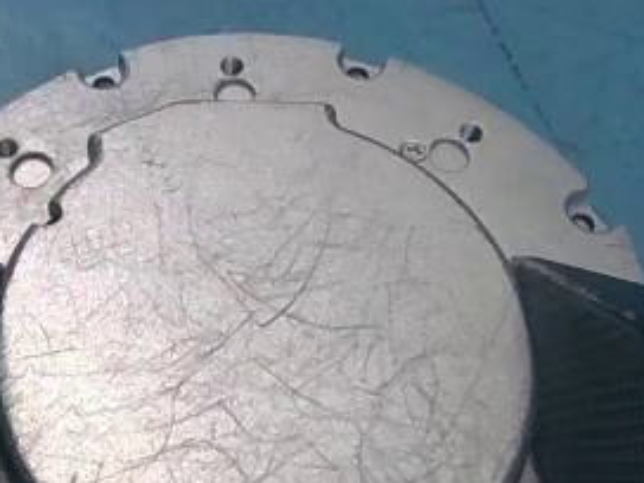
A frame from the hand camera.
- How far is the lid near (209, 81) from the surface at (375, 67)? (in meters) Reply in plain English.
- Estimated: 0.02 m.
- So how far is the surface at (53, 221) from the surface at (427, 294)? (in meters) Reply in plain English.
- Roughly 0.04 m.
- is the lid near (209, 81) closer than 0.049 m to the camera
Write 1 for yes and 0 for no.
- 0
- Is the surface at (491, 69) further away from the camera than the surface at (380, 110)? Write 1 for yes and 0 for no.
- 1
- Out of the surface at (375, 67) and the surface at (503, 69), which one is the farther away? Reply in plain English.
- The more distant is the surface at (503, 69).
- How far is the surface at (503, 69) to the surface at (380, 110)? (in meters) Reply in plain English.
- I get 0.07 m.
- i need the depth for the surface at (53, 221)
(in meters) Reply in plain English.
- It's 0.10 m away.
